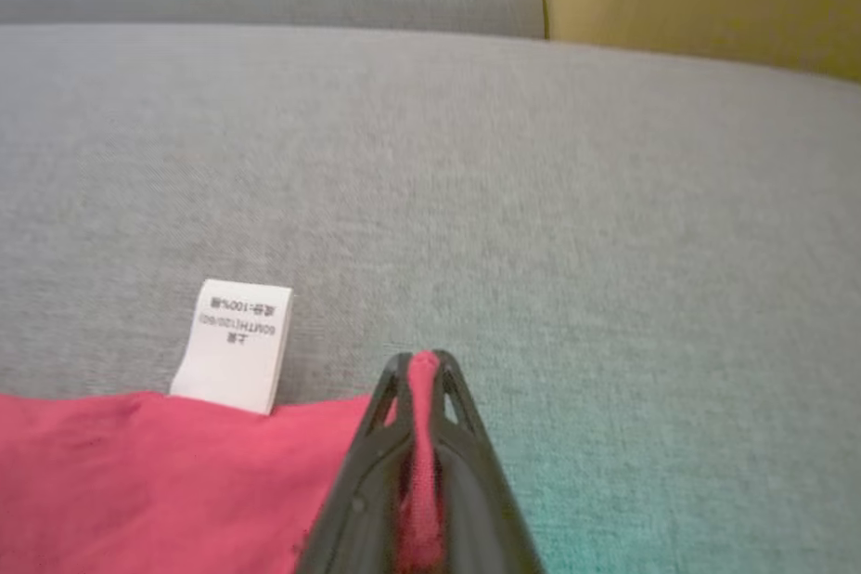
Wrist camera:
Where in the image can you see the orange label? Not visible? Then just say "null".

null

